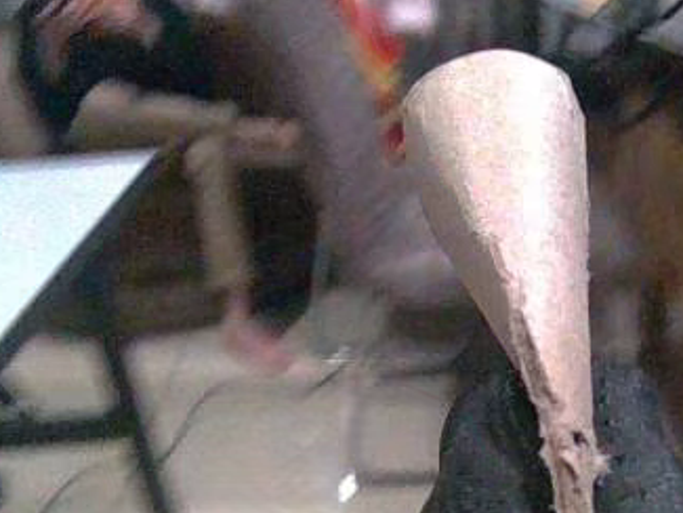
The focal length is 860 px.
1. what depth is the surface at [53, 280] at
Roughly 24.7in from the viewpoint.
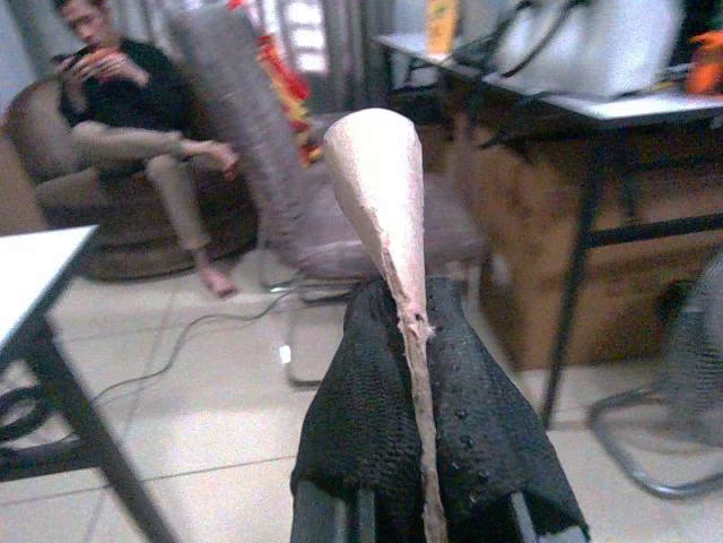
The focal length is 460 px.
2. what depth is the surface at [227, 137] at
Roughly 33.5in from the viewpoint.
